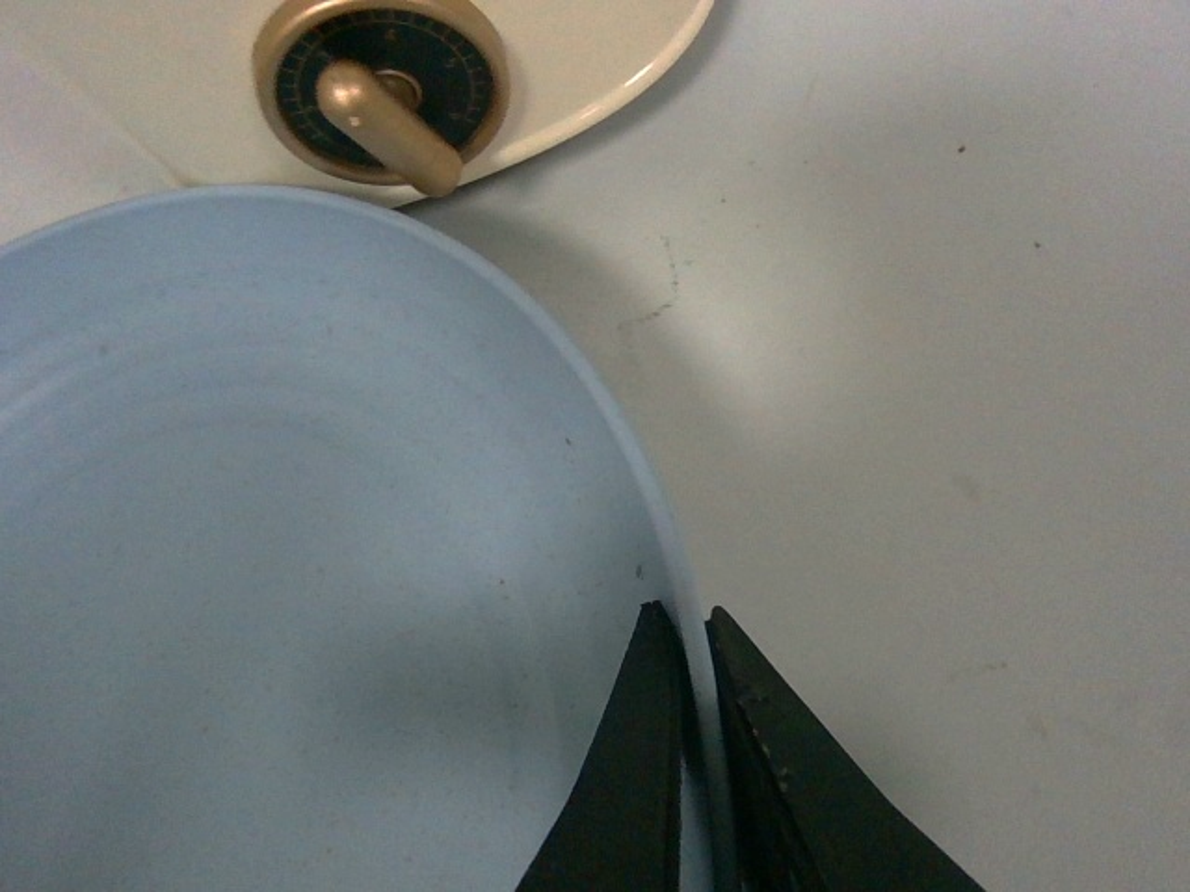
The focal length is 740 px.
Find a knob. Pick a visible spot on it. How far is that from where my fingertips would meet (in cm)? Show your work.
Where the fingertips would meet: pixel (654, 621), depth ~ 10.0 cm
Knob: pixel (380, 93), depth ~ 11.5 cm
Forward = object depth - fingertip depth = 11.5 - 10.0 = 1.5 cm
Right of the fingertips ~ -4.2 cm
Down from the fingertips ~ -7.9 cm
Distance = sqrt(forward**2 + right**2 + down**2) = sqrt(1.5**2 + (-4.2)**2 + (-7.9)**2) = 9.1 cm
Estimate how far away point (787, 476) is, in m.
0.134
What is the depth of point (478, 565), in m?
0.125
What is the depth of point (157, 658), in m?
0.136
